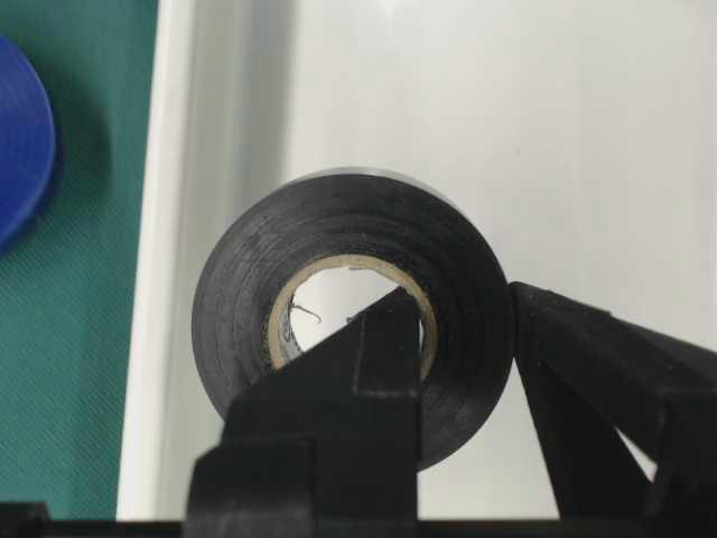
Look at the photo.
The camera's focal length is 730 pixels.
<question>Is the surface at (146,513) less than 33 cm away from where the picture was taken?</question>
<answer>yes</answer>
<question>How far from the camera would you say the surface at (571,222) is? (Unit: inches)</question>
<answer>approx. 10.1 in</answer>
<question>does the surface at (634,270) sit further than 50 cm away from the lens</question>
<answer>no</answer>
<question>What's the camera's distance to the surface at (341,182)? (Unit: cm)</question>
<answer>approx. 14.8 cm</answer>
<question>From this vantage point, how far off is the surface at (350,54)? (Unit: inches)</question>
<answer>approx. 9.6 in</answer>
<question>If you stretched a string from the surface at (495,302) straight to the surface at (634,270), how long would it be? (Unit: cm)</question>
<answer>approx. 13.1 cm</answer>
